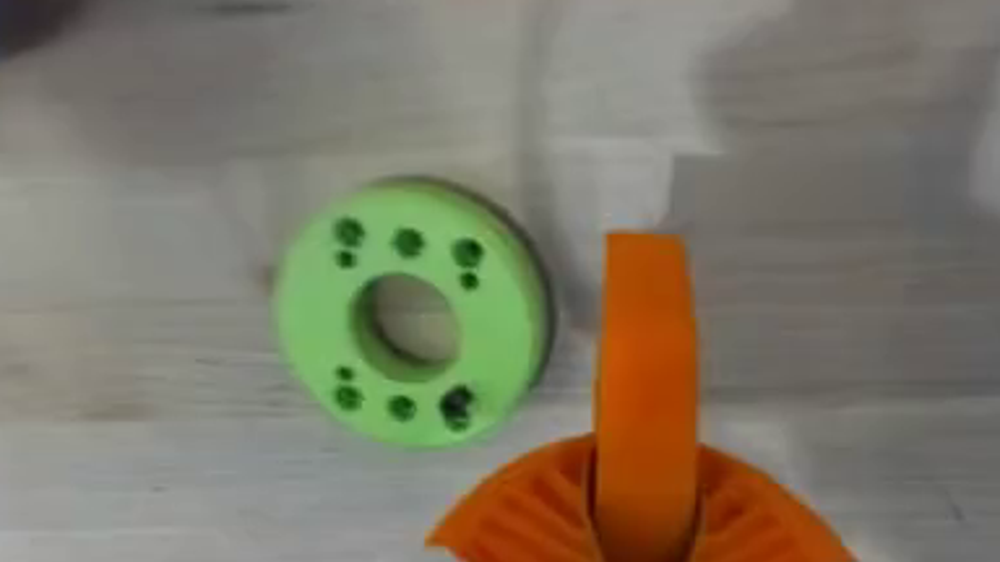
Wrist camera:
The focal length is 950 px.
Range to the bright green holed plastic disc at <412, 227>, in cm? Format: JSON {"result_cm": 30}
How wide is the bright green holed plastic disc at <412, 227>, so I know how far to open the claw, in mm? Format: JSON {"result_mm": 91}
